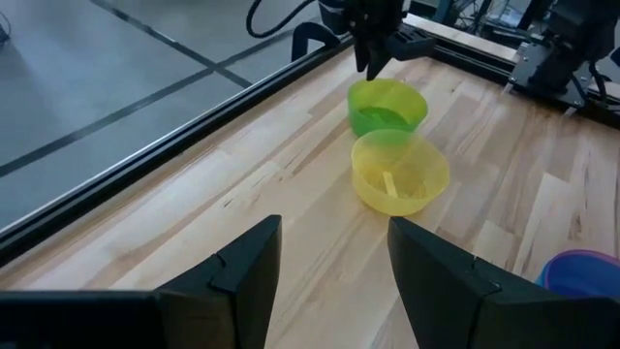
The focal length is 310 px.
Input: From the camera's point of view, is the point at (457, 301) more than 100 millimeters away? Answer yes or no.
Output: No
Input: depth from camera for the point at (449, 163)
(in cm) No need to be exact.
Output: The point at (449, 163) sits about 44 centimeters away.
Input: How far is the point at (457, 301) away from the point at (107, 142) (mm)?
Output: Around 1901 millimeters.
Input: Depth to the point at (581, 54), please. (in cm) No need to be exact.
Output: 50 centimeters, roughly.
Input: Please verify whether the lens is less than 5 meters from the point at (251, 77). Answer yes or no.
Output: Yes
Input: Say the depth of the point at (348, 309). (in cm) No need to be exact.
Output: I'd say 31 centimeters.
